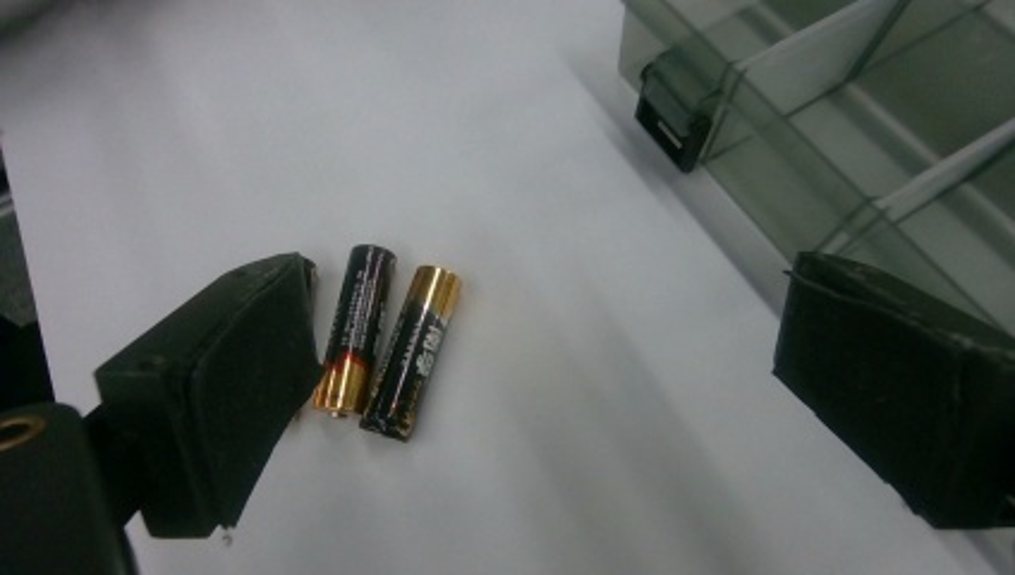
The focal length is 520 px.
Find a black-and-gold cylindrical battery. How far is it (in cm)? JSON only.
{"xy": [400, 379], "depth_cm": 14.0}
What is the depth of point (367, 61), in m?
0.198
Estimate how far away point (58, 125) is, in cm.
20.0
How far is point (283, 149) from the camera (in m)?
0.186
